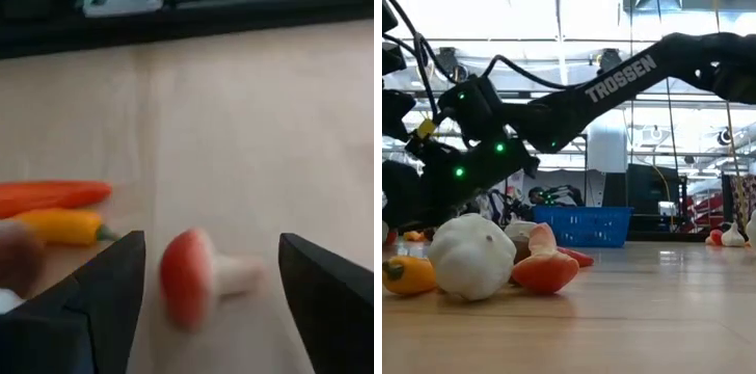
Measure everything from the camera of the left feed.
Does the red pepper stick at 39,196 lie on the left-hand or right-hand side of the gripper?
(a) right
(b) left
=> b
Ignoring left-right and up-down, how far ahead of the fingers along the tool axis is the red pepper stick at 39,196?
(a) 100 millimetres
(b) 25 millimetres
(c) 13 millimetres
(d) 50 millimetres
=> b
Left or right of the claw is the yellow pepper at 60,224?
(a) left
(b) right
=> a
